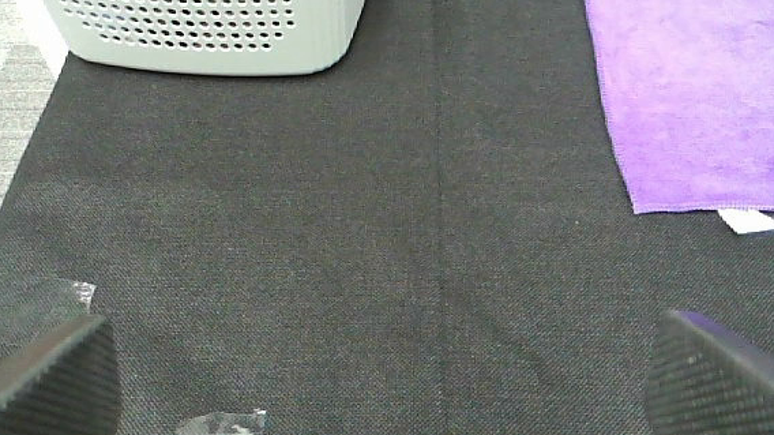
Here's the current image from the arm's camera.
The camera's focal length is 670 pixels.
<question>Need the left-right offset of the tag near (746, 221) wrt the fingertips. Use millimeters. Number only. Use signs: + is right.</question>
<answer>206</answer>
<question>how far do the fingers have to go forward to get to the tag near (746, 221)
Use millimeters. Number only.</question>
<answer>244</answer>
